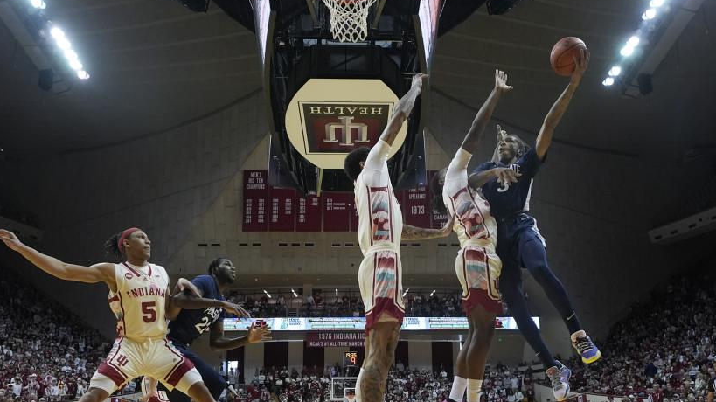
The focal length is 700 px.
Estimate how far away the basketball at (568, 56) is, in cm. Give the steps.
Edges: (568, 36), (568, 76)
Real span: about 29.1 cm
Span in pixels = 76 - 36 = 40 px
Depth = focal length * real span / span in pixels = 700 * 29.1 / 40 = 509.2 cm
